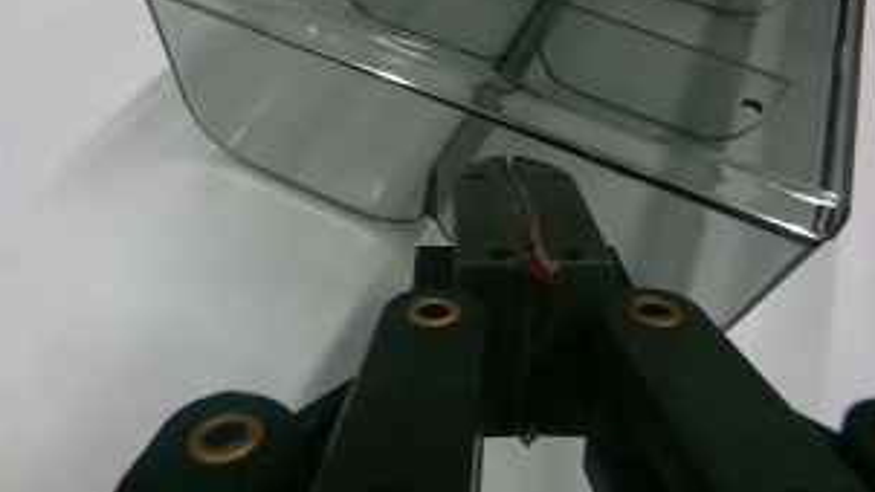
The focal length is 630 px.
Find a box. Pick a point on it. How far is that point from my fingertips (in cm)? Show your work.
Where the fingertips would meet: at (502, 233), depth ~ 11.4 cm
Box: at (438, 7), depth ~ 18.6 cm
Ahead = object depth - fingertip depth = 18.6 - 11.4 = 7.2 cm
Right of the fingertips ~ -1.3 cm
Down from the fingertips ~ -6.2 cm
Straight-line distance = sqrt(ahead**2 + right**2 + down**2) = sqrt(7.2**2 + (-1.3)**2 + (-6.2)**2) = 9.6 cm
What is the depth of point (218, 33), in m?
0.113
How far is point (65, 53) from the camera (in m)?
0.166
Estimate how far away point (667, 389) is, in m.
0.059
